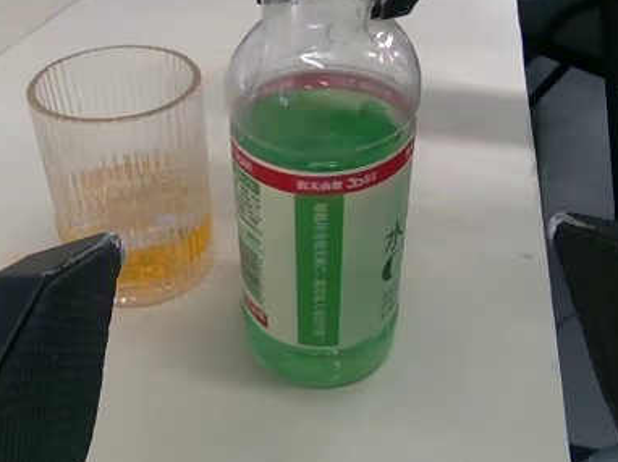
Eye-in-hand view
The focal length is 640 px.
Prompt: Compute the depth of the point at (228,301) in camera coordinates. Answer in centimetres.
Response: 29.0 centimetres

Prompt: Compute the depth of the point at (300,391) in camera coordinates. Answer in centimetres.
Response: 25.2 centimetres

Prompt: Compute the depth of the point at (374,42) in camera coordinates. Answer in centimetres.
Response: 18.1 centimetres

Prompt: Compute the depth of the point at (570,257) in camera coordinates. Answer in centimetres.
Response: 9.6 centimetres

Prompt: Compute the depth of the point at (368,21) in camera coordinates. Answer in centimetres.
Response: 18.0 centimetres

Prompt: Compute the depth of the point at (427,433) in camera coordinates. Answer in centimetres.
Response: 23.9 centimetres

